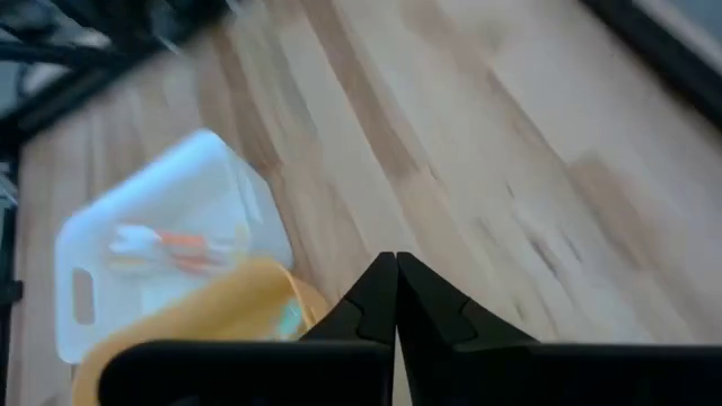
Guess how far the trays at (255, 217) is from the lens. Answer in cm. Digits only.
30.1

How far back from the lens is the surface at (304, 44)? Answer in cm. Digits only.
43.5

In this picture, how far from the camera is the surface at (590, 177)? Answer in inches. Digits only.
11.0

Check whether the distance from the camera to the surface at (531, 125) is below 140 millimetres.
no

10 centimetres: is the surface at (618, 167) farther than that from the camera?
yes

